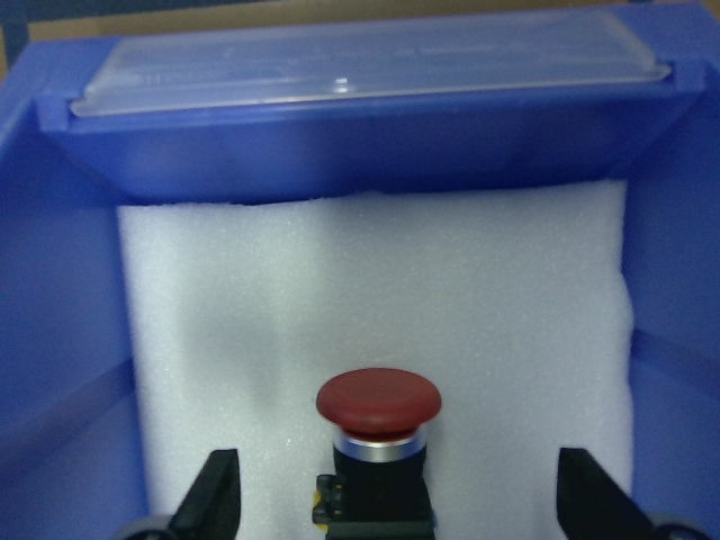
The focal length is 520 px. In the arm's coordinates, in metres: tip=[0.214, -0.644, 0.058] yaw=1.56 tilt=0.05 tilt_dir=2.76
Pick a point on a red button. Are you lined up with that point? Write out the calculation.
Red button: pixel (378, 404)
Where the gripper would land: (403, 459)
Error right in the image ~ -0.007 m
Error up in the image ~ 0.020 m
Image right, in the arm's axes = (cos(yaw), sin(yaw)) = (cos(1.56), sin(1.56)) = (0.011, 1.000)
Image up, in the arm's axes = (-sin(yaw), cos(yaw)) = (-1.000, 0.011)
Move = error right * image right + error up * image up = -0.007 * (0.011, 1.000) + 0.020 * (-1.000, 0.011) = (-0.020, -0.007) m
Target = tip + move = (0.214, -0.644) + (-0.020, -0.007) = (0.194, -0.651) m
Distance to move = sqrt((-0.020)**2 + (-0.007)**2) = 0.021 m
Lined up (within 0.02 m)? 0.021 >= 0.02, so no
